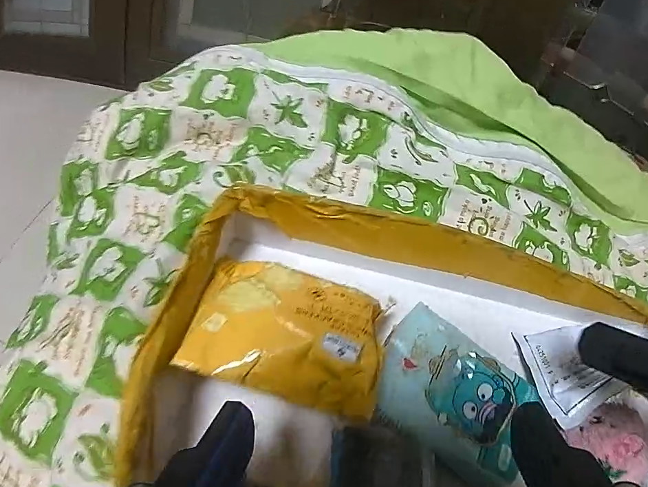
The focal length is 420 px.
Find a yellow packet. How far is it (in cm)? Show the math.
Location: (282, 337)
Edge pixels: (197, 307), (381, 363)
Apparent size = sqrt((381 - 197)^2 + (363 - 307)^2) = 192 px
True size ≈ 7.0 cm
Depth = focal length * true size / apparent size = 420 * 7.0 / 192 = 15.3 cm
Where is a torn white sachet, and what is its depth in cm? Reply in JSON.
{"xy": [558, 375], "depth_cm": 20.2}
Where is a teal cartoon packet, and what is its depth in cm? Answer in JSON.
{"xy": [453, 389], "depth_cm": 17.3}
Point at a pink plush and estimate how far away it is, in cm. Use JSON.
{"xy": [619, 436], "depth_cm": 16.1}
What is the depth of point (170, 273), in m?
0.170
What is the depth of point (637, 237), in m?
0.324
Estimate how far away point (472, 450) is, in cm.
16.0
